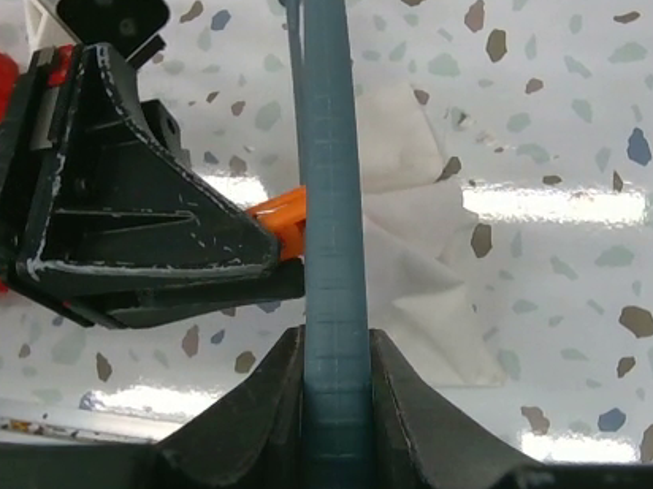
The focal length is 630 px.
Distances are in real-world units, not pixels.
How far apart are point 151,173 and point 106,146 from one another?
0.024 m

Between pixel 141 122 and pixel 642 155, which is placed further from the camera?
pixel 642 155

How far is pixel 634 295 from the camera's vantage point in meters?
0.347

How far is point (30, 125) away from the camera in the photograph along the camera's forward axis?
22.8 cm

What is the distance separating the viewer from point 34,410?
1.421 feet

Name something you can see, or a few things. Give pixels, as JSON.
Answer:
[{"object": "teal hanger", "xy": [319, 116]}]

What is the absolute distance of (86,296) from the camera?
9.09 inches

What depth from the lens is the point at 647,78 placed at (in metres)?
0.358

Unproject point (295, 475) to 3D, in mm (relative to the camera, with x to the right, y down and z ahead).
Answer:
(-5, 36, 95)

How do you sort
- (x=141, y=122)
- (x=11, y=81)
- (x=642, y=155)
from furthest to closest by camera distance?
(x=11, y=81) > (x=642, y=155) > (x=141, y=122)

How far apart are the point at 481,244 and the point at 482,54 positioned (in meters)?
0.117

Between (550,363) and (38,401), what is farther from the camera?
(38,401)

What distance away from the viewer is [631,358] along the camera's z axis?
1.129ft

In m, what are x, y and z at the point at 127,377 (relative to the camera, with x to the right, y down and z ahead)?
(-0.133, 0.090, 0.418)

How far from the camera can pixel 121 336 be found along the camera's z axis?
42.2 centimetres

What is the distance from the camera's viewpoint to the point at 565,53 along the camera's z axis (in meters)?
0.371

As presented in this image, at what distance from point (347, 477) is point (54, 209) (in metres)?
0.152
